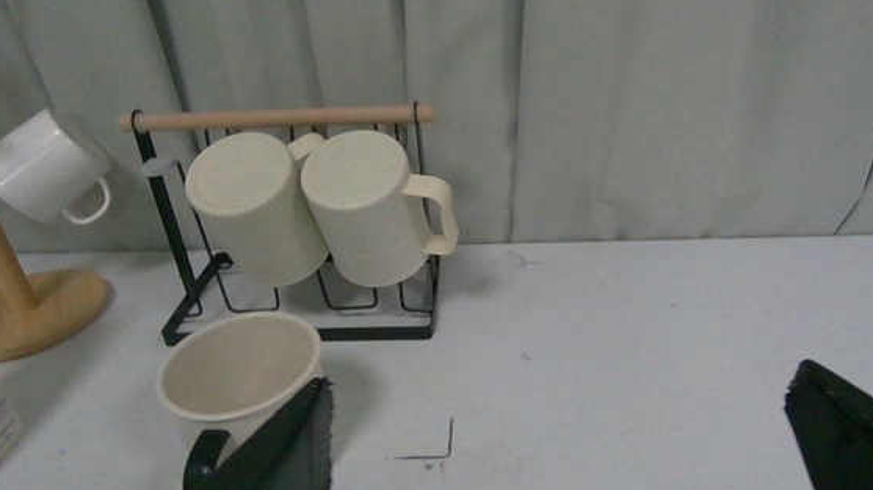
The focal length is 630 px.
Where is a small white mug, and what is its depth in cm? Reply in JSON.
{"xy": [243, 188], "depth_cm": 41.7}
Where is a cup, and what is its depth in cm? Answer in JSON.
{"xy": [362, 188], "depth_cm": 41.5}
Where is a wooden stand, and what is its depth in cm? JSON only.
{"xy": [32, 312], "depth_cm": 54.0}
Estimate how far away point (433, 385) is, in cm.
46.4
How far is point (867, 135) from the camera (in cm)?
55.9
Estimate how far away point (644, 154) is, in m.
0.567
